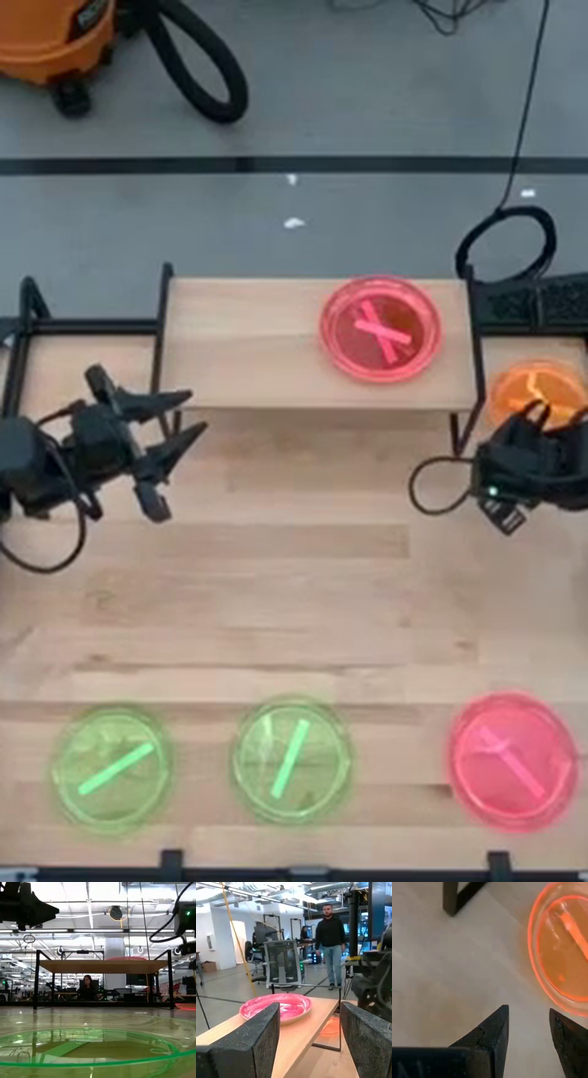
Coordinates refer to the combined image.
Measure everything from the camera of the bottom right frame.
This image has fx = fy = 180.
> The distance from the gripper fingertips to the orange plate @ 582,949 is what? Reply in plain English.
Straight-line range from the fingertips to the orange plate @ 582,949: 14.2 cm.
